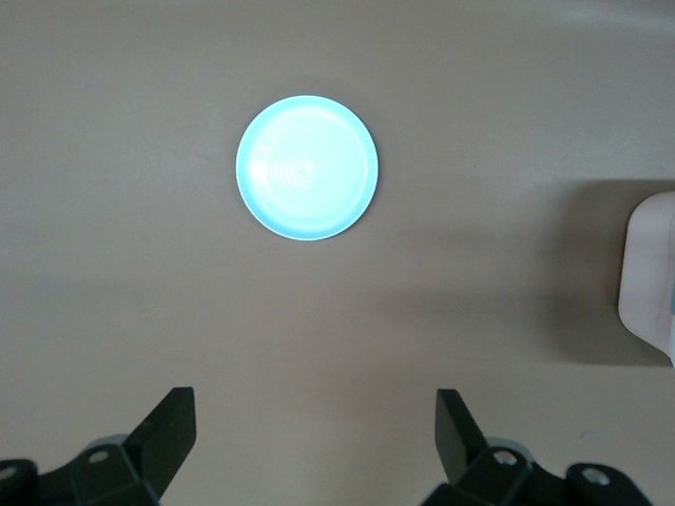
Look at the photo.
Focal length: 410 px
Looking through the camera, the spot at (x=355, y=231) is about 0.56 meters away.
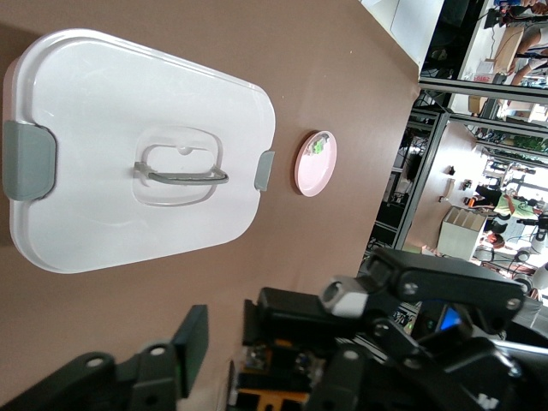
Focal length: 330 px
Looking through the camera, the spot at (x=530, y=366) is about 0.12 meters away.
